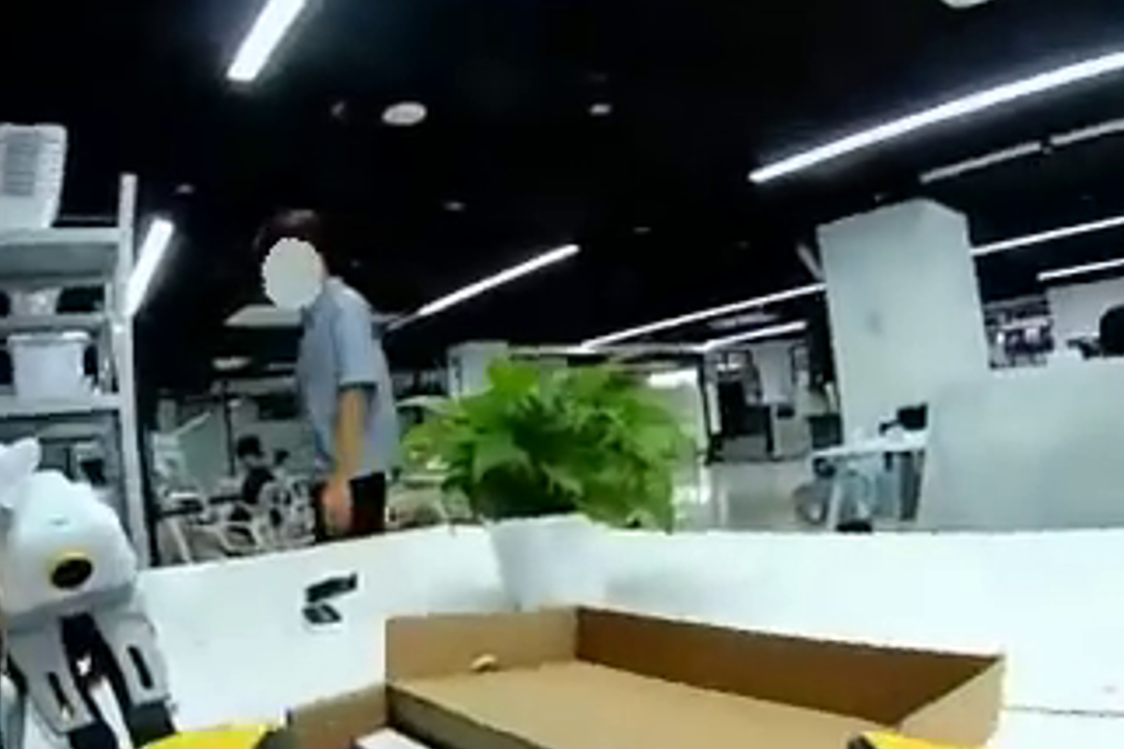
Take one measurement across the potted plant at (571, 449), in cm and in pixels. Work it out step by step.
Real size ≈ 26.0 cm
Opposite edges: (482, 517), (649, 391)
Size in pixels = √((649 - 482)² + (517 - 391)²) = 209 px
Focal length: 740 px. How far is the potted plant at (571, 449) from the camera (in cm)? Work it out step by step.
Distance = focal length × real size / size in pixels = 740 × 26.0 / 209 = 92.1 cm
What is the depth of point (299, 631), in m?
0.916
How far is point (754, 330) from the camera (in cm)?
555.9
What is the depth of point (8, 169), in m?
2.048
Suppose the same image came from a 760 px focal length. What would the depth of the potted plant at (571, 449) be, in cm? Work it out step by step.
Distance = focal length × real size / size in pixels = 760 × 26.0 / 209 = 94.5 cm
